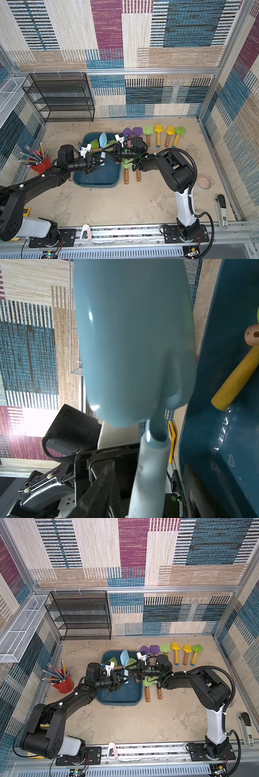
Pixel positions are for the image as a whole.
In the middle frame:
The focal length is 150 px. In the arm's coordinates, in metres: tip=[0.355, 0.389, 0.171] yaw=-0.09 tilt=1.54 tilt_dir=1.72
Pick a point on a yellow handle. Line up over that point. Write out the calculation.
Yellow handle: at (239, 377)
Where the gripper would land: (149, 470)
Error right in the picture: about -0.005 m, after correcting for the viewing angle (in raw pixels, the point is right of the landing spot)
Error up in the picture: about 0.127 m
Picture right, in the arm's axes = (cos(yaw), sin(yaw)) = (cos(-0.09), sin(-0.09)) = (0.996, -0.090)
Picture up, in the arm's axes = (-sin(yaw), cos(yaw)) = (0.090, 0.996)
Move = error right * picture right + error up * picture up = -0.005 * (0.996, -0.090) + 0.127 * (0.090, 0.996) = (0.006, 0.127) m
Goal = tip + move = (0.355, 0.389) + (0.006, 0.127) = (0.361, 0.516) m
Distance to move = sqrt(0.006^2 + 0.127^2) = 0.127 m
Already lined up (within 0.02 m)? 0.127 >= 0.02, so no
